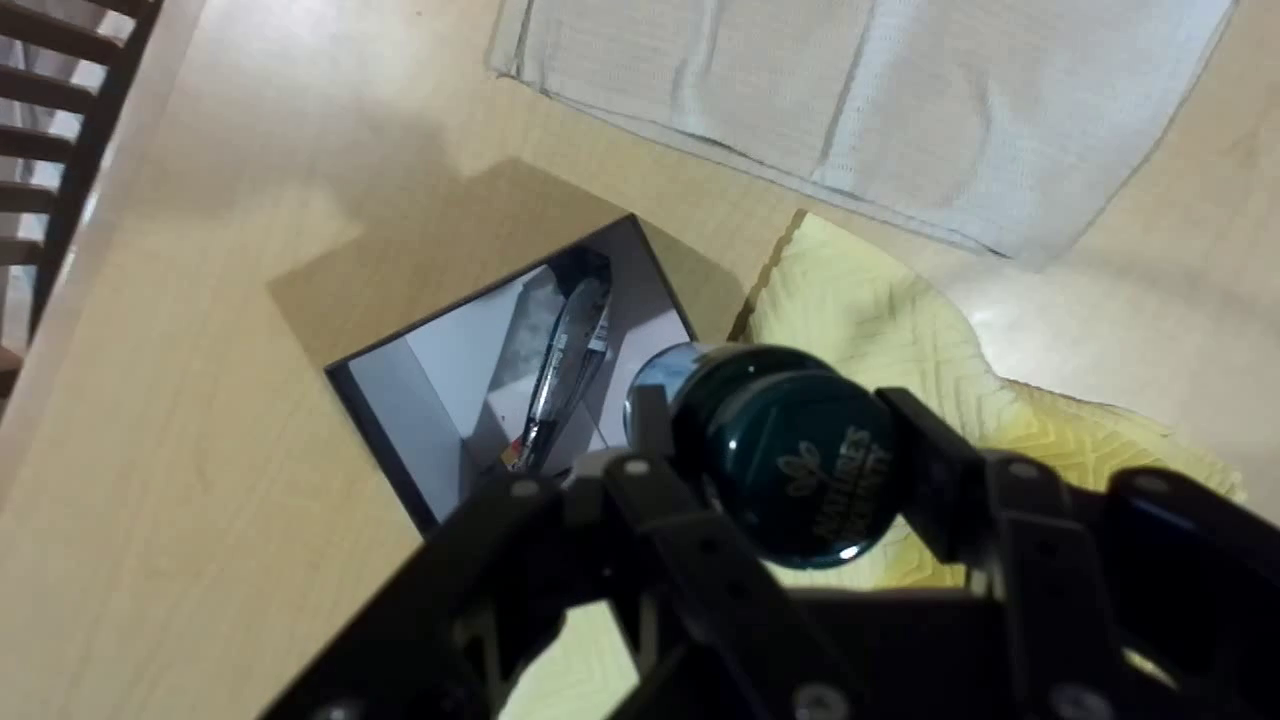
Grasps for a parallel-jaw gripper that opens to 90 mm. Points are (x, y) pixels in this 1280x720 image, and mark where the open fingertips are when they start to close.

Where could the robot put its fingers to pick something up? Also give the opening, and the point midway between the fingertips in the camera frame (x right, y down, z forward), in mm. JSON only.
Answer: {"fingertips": [[526, 350], [620, 367]], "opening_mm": 53, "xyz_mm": [-40, -2, 411]}

